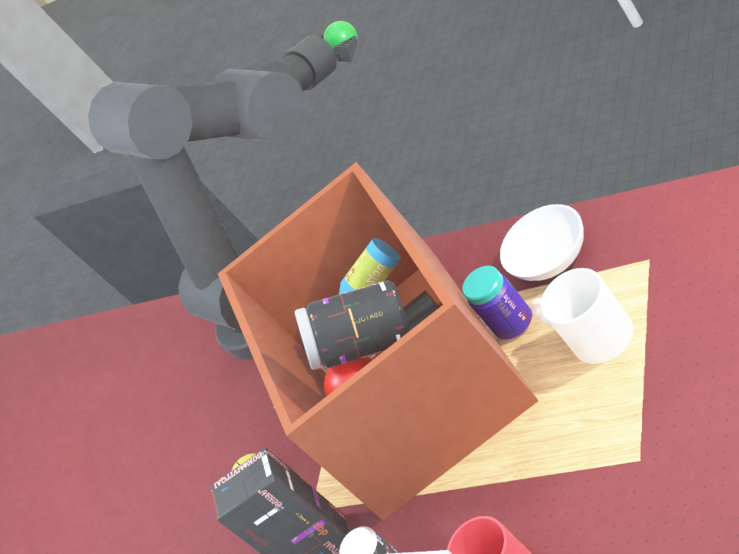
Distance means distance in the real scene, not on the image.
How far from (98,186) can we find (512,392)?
1647mm

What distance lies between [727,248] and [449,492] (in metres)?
0.48

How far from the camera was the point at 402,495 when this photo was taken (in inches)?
64.02

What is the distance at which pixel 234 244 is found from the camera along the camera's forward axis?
3.02 m

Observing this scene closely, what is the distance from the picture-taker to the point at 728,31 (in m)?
2.96

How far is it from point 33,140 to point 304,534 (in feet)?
11.80

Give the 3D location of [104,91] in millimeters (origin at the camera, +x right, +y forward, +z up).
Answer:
(-395, 1845, 276)

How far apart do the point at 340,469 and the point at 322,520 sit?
79 mm

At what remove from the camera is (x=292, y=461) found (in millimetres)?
1810

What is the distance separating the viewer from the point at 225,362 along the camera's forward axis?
80.53 inches

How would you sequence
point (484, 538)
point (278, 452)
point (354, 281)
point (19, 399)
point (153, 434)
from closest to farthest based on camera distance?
point (484, 538), point (354, 281), point (278, 452), point (153, 434), point (19, 399)

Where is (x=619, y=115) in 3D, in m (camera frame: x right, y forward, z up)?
(0.605, 3.000, 0.390)

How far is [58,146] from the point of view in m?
4.70

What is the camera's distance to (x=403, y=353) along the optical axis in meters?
1.50

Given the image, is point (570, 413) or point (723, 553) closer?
point (723, 553)

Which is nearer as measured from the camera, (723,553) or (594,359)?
(723,553)

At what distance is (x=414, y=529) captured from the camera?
1601 mm
